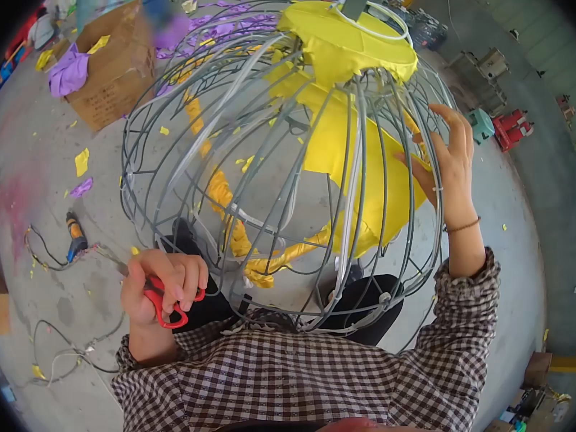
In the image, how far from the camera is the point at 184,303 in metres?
0.194

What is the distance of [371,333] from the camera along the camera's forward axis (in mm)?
478

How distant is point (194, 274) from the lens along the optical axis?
0.205 metres

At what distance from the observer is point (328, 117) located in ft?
0.968

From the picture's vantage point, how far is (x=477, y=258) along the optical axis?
228mm

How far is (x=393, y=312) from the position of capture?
0.495m
